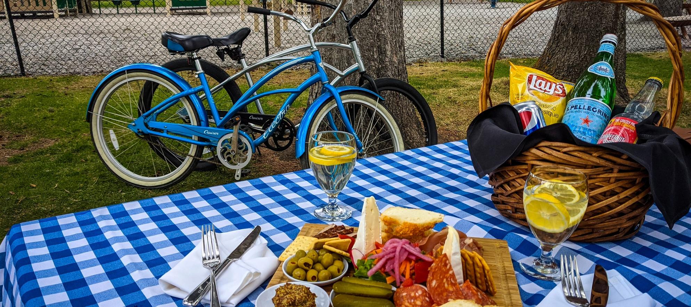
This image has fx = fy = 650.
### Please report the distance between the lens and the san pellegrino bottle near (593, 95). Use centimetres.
around 129.6 cm

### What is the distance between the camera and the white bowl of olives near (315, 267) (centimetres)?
around 93.6 cm

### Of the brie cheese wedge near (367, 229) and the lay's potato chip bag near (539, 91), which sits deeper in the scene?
the lay's potato chip bag

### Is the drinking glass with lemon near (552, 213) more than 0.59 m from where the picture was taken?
yep

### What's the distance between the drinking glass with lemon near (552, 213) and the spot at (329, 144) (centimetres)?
around 40.0 cm

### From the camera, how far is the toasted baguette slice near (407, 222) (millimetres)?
around 976 mm

